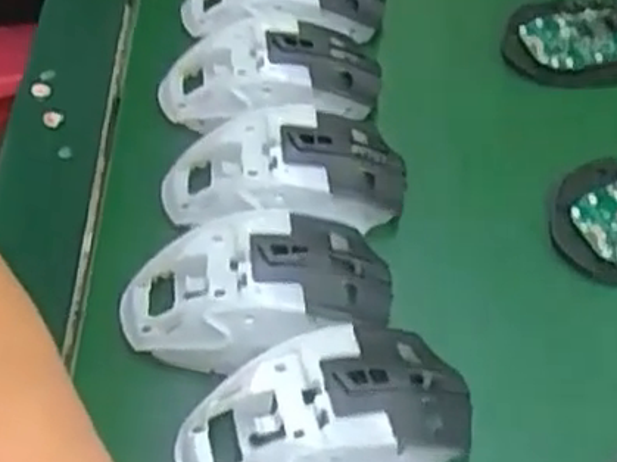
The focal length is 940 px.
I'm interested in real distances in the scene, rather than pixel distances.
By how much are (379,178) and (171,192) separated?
10.1 centimetres

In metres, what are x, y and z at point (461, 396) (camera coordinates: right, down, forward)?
(0.063, 0.067, 0.390)

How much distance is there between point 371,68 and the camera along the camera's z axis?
507 millimetres

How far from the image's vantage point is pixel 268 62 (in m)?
0.482

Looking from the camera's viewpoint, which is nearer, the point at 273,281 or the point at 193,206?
the point at 273,281

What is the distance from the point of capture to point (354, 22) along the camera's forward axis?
1.744 ft

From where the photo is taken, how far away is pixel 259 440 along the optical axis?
1.210ft

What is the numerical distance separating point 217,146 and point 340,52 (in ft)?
0.316

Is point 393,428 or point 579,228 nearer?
point 393,428

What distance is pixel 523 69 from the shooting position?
21.07 inches

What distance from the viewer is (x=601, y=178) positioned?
1.578ft

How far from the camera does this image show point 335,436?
1.173 feet

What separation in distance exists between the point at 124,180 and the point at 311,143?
0.199 meters

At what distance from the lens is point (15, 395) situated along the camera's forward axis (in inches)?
12.51

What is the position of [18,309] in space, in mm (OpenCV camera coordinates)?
(-108, 29, 358)

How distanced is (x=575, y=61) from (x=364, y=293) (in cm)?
21.7

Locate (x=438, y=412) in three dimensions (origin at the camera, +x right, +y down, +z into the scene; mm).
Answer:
(52, 72, 381)

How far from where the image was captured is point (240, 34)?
0.495m

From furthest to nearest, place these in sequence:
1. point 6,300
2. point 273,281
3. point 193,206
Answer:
point 193,206
point 273,281
point 6,300

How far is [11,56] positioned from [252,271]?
57.9 centimetres

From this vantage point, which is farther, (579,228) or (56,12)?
(56,12)

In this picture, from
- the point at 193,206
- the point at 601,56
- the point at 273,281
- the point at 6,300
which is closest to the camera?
the point at 6,300

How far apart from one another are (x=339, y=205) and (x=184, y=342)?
0.320 feet
